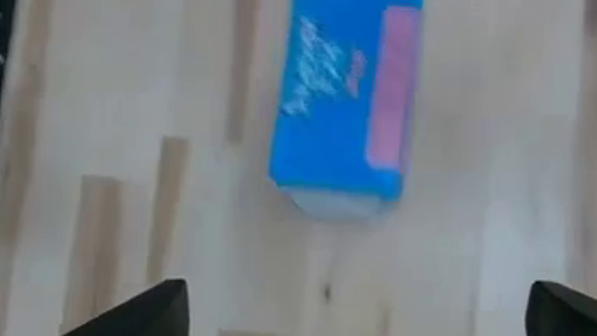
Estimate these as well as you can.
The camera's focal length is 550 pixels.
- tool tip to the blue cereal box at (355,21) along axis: 10 cm.
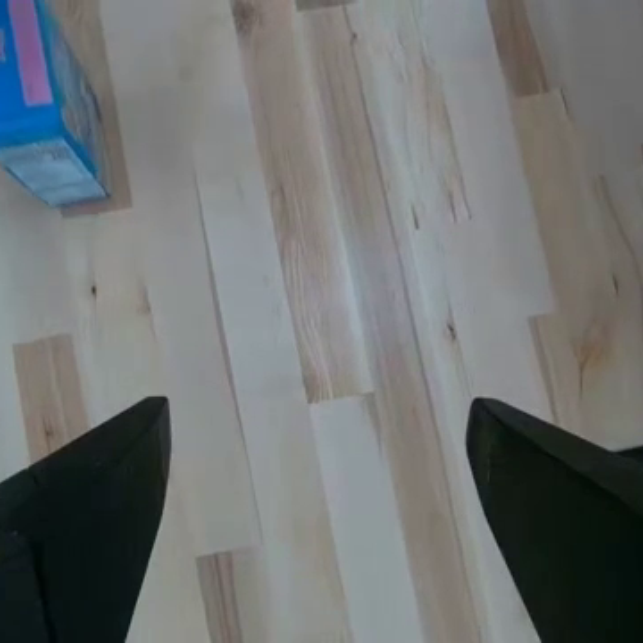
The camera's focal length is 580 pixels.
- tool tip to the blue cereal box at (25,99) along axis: 18 cm.
